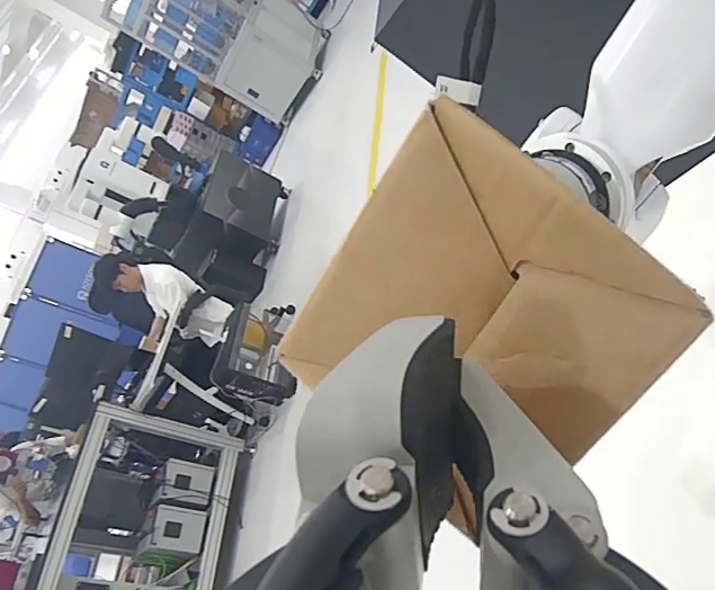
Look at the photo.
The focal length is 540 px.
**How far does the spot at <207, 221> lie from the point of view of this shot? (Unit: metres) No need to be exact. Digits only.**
4.6

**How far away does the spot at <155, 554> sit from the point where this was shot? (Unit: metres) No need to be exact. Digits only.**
2.9

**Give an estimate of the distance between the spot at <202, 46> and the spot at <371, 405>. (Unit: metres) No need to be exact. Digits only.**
6.6

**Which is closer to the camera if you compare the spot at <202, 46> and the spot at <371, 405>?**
spot at <371, 405>

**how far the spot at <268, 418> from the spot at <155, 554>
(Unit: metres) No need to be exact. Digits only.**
1.0

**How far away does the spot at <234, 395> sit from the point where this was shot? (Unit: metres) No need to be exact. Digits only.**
3.3

